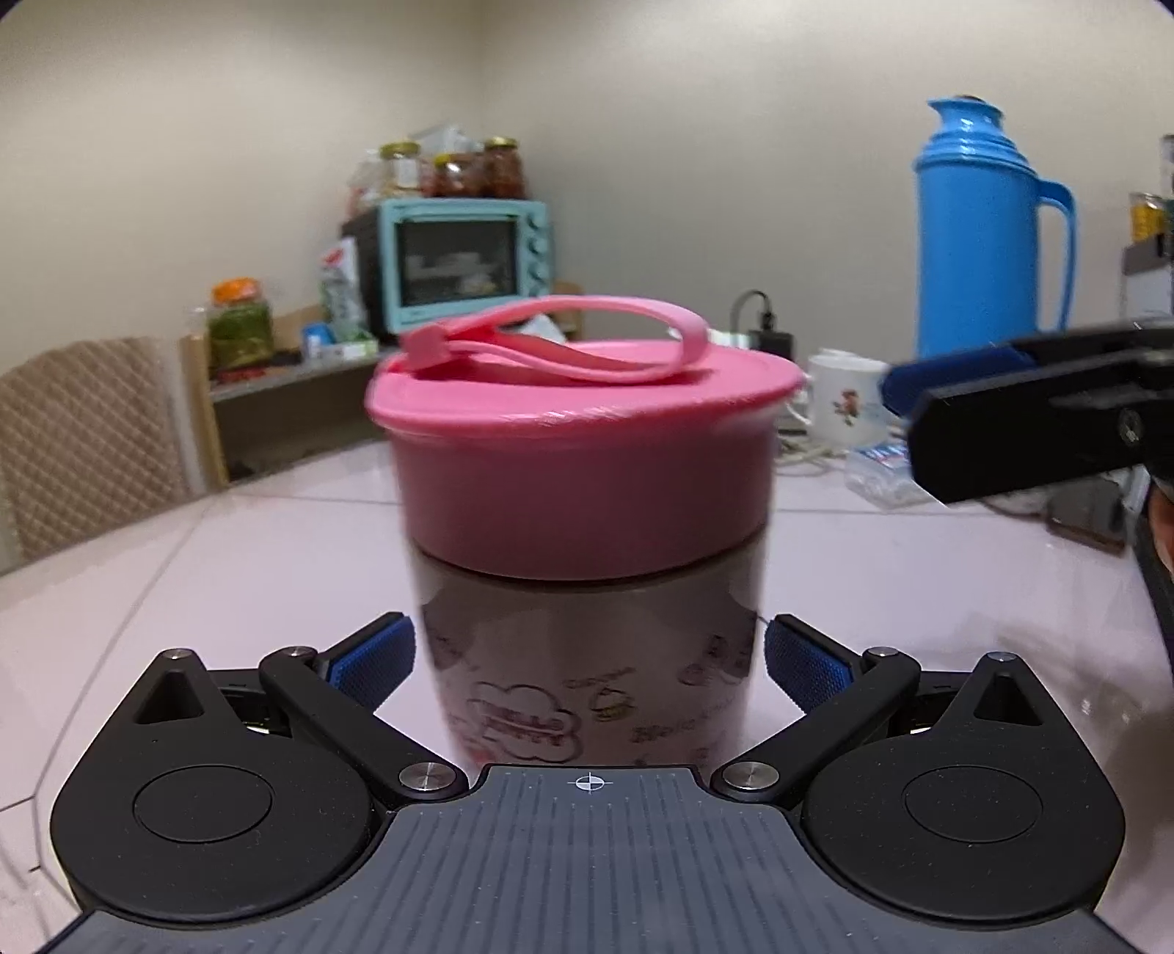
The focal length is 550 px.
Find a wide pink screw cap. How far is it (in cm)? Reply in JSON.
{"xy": [580, 470], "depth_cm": 7.9}
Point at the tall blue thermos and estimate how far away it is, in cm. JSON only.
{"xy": [984, 235], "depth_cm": 33.2}
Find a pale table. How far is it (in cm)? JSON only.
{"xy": [221, 558], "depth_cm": 32.5}
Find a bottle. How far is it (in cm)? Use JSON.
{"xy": [588, 661], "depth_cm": 9.3}
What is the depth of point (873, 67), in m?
0.67
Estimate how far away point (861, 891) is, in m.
0.04
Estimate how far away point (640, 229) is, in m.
1.11
